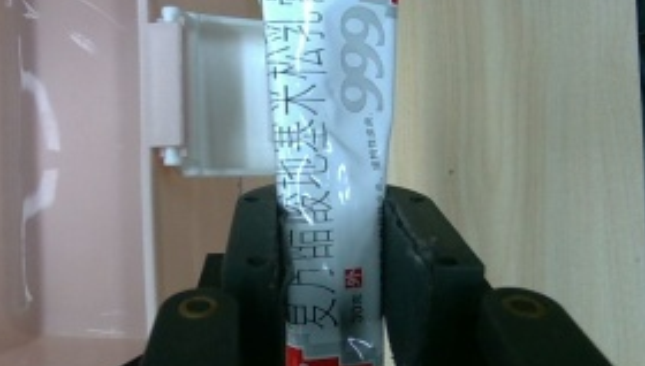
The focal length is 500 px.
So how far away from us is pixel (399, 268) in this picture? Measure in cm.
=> 8
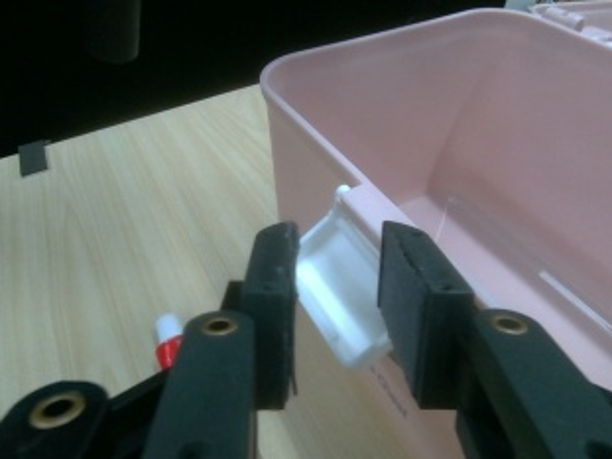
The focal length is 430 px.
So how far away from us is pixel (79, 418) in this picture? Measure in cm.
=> 6
